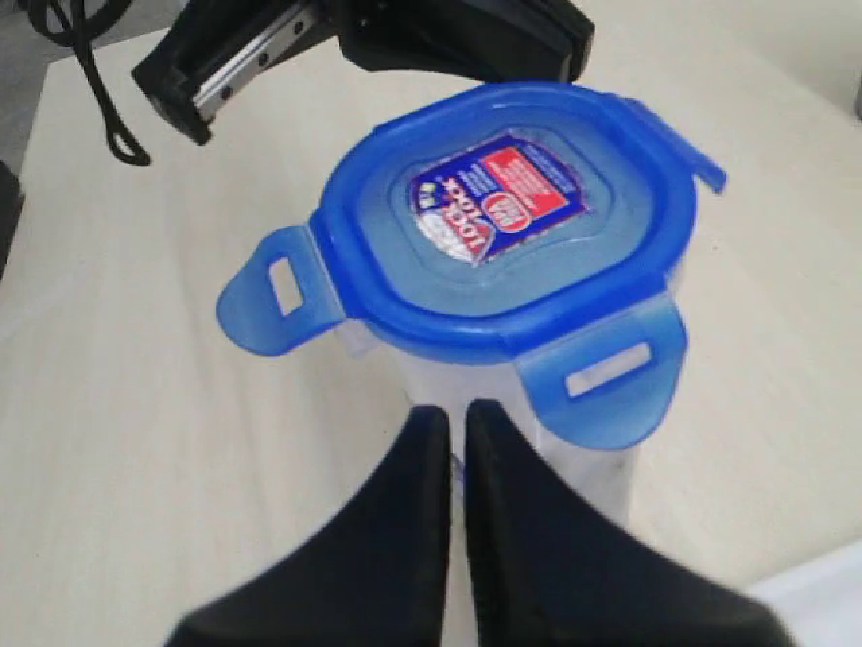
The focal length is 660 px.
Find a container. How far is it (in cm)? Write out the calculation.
Position in the image: (501, 232)
Endpoints: (330, 178), (683, 327)
Span in the image = sqrt((683 - 330)^2 + (327 - 178)^2) = 383 px
True span ≈ 8.4 cm
Distance from the camera = focal length * true span / span in the image = 660 * 8.4 / 383 = 14.5 cm
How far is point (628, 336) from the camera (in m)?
0.12
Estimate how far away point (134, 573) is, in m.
0.30
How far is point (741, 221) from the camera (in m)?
0.38
